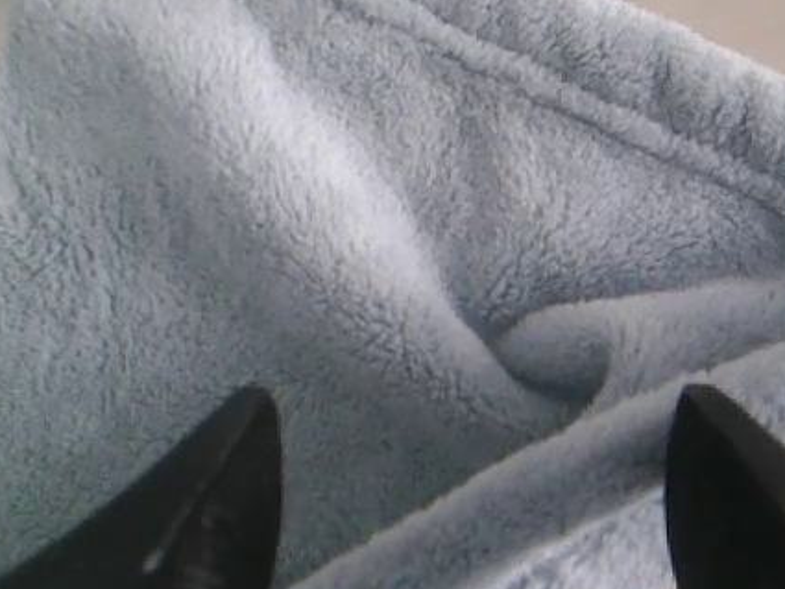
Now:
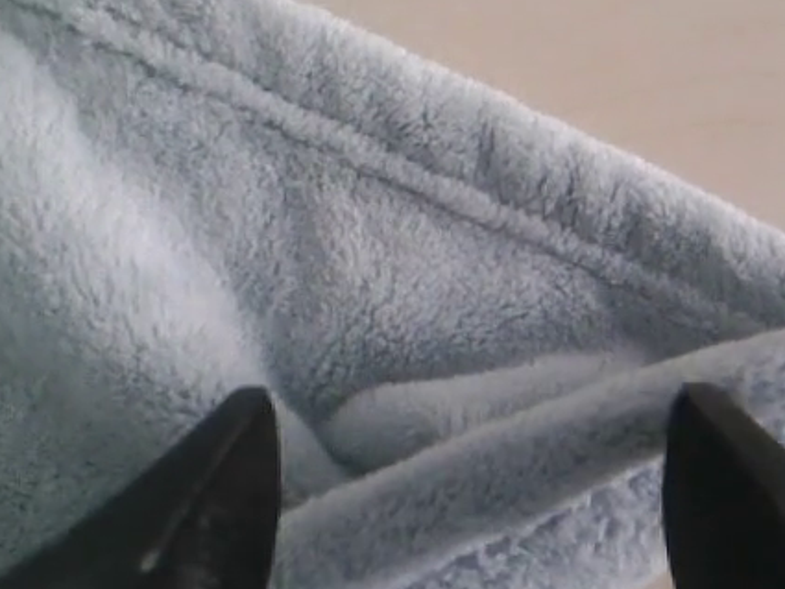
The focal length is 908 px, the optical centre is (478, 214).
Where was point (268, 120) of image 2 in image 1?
[448, 52]
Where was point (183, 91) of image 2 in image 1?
[369, 23]
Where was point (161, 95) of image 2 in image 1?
[348, 27]
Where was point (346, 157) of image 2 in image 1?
[522, 87]
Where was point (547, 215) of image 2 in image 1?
[719, 145]
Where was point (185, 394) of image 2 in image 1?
[380, 305]
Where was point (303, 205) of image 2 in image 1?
[479, 134]
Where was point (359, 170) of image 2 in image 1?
[534, 100]
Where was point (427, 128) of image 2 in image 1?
[604, 57]
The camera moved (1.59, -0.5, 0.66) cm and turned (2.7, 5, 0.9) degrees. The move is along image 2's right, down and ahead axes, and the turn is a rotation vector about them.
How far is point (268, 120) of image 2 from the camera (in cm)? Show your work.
Match in image 1: (448, 52)
Lens distortion: small
With the camera's turn undone = (448, 52) rotated by (-2.7, -5, -0.9) degrees = (367, 96)
Parallax in x = 367 - 268 = 99 px
Pixels from centre = 367 - 478 = -111 px
Depth = (focal length * move right - pixels from centre * move ahead) / parallax = (908 * 1.59 - (-111) * 0.66) / 99 = (1443.72 - (-73.26)) / 99 = 1516.98 / 99 = 15.3 cm
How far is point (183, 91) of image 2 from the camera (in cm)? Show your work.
Match in image 1: (369, 23)
Lens distortion: small
With the camera's turn undone = (369, 23) rotated by (-2.7, -5, -0.9) degrees = (286, 67)
Parallax in x = 286 - 183 = 103 px
Pixels from centre = 286 - 478 = -192 px
Depth = (focal length * move right - pixels from centre * move ahead) / parallax = (908 * 1.59 - (-192) * 0.66) / 103 = (1443.72 - (-126.72)) / 103 = 1570.44 / 103 = 15.2 cm
